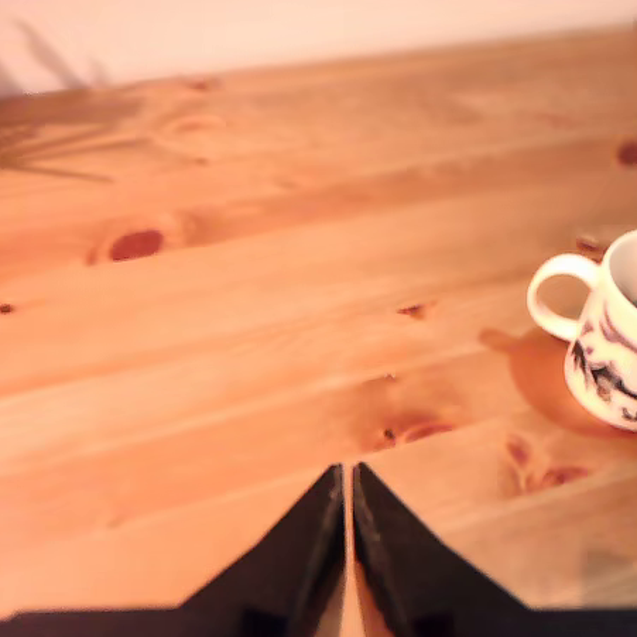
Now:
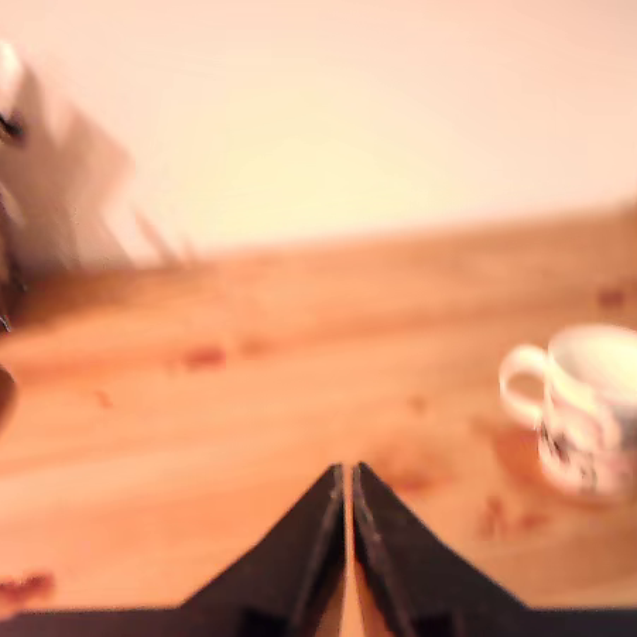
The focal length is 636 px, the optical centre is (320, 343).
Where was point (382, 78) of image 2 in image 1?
out of view
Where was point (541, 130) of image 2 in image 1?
out of view
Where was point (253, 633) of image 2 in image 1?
on the gripper
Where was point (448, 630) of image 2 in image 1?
on the gripper
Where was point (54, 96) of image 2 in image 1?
out of view
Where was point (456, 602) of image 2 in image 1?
on the gripper
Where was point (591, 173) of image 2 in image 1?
out of view
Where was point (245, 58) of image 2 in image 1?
out of view
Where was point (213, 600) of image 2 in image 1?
on the gripper
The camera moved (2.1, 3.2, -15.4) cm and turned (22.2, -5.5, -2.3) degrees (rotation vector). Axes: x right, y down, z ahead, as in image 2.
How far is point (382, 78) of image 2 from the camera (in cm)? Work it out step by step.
Match in image 1: out of view, so can't triangulate
Estimated depth ~ 67.6 cm
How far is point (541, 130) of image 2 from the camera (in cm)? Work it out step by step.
Match in image 1: out of view, so can't triangulate
Estimated depth ~ 75.1 cm
